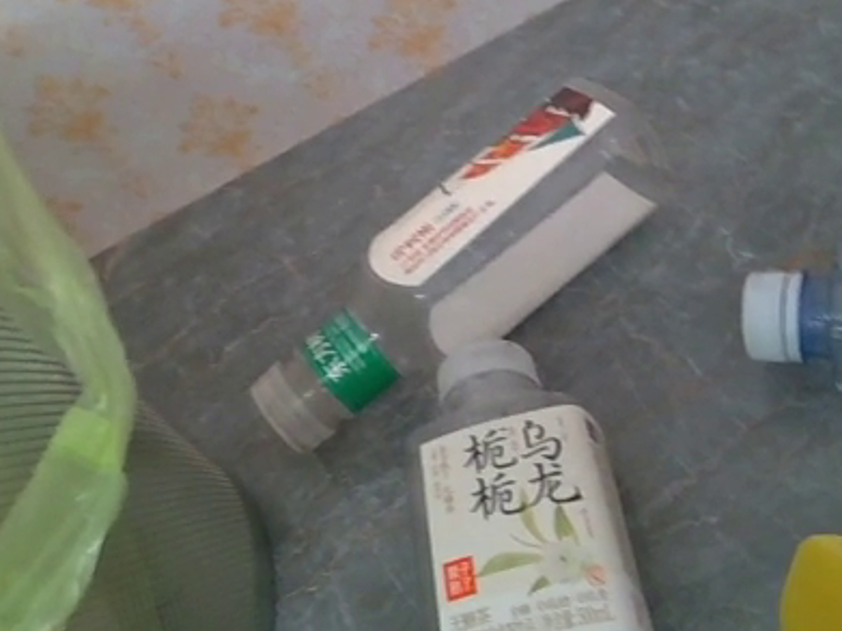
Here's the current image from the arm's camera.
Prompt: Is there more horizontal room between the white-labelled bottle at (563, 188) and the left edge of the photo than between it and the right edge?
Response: Yes.

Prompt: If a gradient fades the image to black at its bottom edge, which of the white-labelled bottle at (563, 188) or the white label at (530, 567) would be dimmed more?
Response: The white label.

